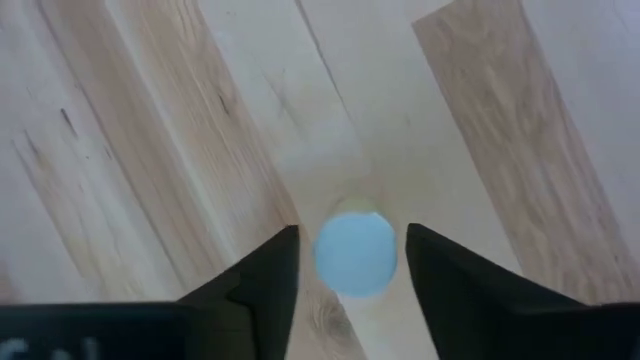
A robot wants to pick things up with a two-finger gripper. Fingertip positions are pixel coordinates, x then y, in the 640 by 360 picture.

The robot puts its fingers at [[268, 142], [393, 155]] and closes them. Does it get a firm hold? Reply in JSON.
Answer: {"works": false, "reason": "misses"}

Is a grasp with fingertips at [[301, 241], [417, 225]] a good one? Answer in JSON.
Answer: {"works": true}

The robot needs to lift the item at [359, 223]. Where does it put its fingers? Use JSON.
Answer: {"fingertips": [[299, 227], [418, 234]]}

